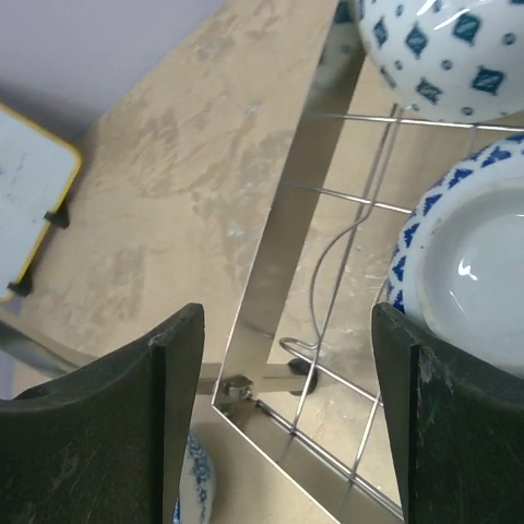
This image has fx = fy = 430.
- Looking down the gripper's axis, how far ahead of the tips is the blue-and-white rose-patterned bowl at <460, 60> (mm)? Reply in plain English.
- Around 66 mm to go.
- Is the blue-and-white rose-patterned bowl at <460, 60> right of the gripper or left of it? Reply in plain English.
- Should be right.
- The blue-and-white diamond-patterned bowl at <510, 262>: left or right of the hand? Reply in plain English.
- Pretty sure it's right.
